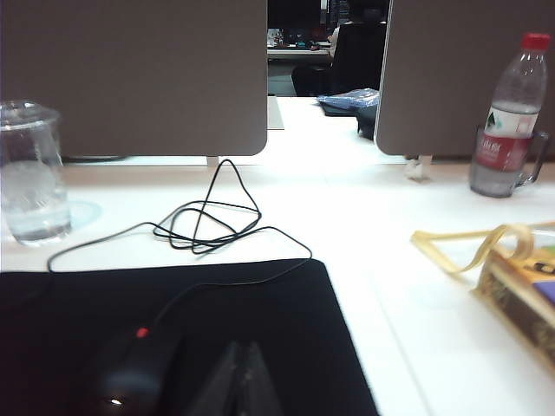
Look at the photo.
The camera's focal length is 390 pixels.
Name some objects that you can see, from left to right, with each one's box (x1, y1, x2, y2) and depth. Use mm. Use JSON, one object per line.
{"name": "black mouse pad", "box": [0, 259, 377, 416], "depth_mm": 354}
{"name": "clear plastic cup", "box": [0, 101, 71, 245], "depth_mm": 455}
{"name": "gray monitor divider panel", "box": [1, 0, 267, 156], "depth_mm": 650}
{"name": "black computer mouse", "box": [74, 326, 182, 416], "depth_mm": 263}
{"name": "clear plastic bag", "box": [317, 88, 380, 109], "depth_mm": 1118}
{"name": "black office chair", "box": [330, 13, 386, 94], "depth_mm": 2778}
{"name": "gray monitor divider panel", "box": [375, 0, 555, 156], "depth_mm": 658}
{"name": "box with ribbon handle", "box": [411, 222, 555, 374], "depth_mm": 337}
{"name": "plastic water bottle", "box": [470, 33, 551, 198], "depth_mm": 601}
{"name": "clear plastic cup", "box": [470, 127, 551, 198], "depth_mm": 608}

